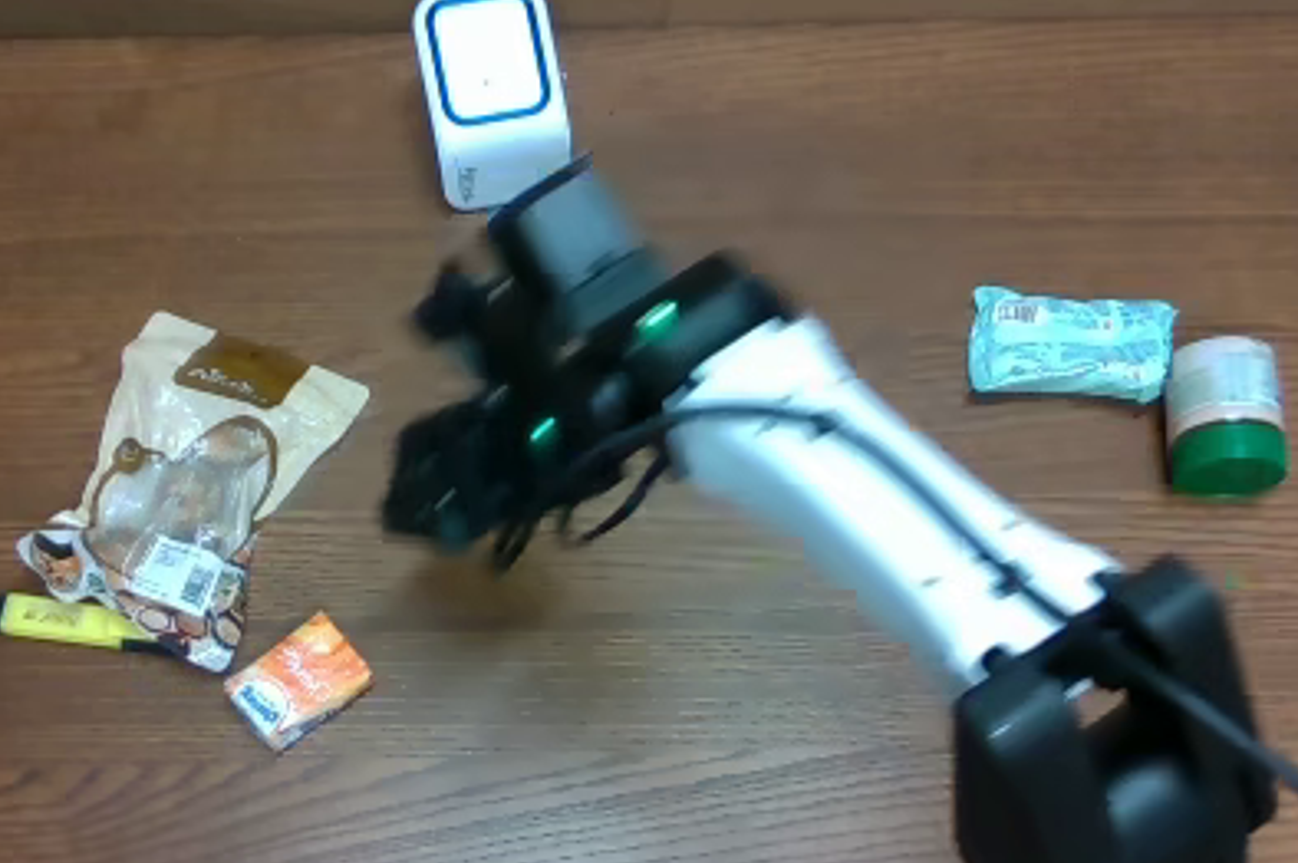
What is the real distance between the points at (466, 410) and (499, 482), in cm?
4.0
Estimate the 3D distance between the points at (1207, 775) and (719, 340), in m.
0.237
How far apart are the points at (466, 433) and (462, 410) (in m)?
0.012
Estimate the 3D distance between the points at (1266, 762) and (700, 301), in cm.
26.9
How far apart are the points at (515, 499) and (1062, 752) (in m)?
0.341
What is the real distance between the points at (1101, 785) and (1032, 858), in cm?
3.3
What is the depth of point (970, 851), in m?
0.535
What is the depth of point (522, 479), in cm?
74.8
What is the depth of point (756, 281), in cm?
62.6
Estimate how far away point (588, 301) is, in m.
0.659
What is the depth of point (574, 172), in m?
0.661
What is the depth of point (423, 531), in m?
0.787
